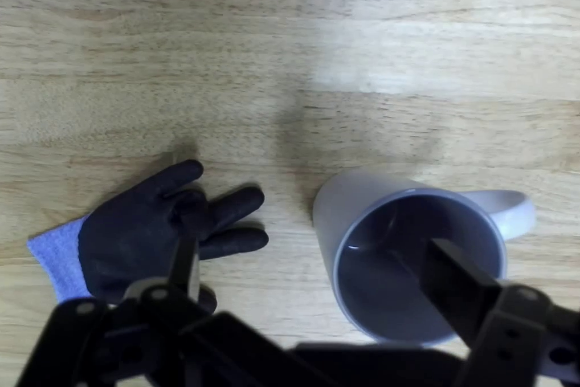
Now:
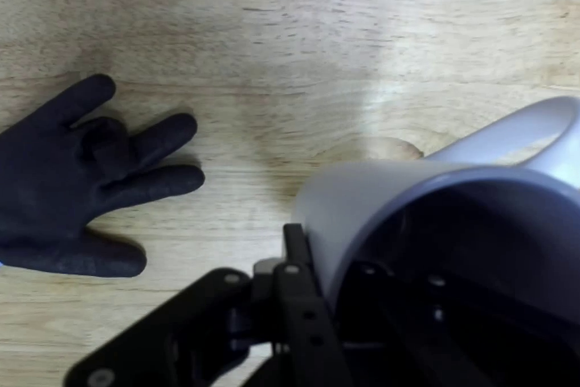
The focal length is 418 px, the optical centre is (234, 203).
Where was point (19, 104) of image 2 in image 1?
[123, 176]
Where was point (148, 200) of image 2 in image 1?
[221, 256]
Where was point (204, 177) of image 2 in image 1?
[267, 238]
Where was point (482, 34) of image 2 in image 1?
[506, 128]
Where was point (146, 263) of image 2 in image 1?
[216, 304]
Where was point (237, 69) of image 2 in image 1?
[298, 152]
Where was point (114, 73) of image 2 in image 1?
[199, 154]
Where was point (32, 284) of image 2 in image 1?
hidden
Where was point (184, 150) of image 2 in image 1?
[252, 215]
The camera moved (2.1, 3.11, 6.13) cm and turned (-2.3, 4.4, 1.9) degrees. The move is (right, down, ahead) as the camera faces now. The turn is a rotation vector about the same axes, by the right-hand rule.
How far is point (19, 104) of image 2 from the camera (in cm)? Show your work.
In image 1: (123, 176)
Lens distortion: small
With the camera's turn undone = (123, 176) rotated by (2.3, -4.4, -1.9) degrees = (86, 163)
Shift in x = 86 - 19 = 67 px
Pixels from centre = 86 - 234 = -148 px
Depth = (focal length × move right - pixels from centre × move ahead) / shift = (418 × 2.1 - (-148) × 6.13) / 67 = (877.8 - (-907.24)) / 67 = 1785.04 / 67 = 26.6 cm
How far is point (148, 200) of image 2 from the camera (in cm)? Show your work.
In image 1: (221, 256)
Lens distortion: small
With the camera's turn undone = (221, 256) rotated by (2.3, -4.4, -1.9) degrees = (190, 240)
Shift in x = 190 - 148 = 42 px
Pixels from centre = 190 - 234 = -44 px
Depth = (focal length × move right - pixels from centre × move ahead) / shift = (418 × 2.1 - (-44) × 6.13) / 42 = (877.8 - (-269.72)) / 42 = 1147.52 / 42 = 27.3 cm
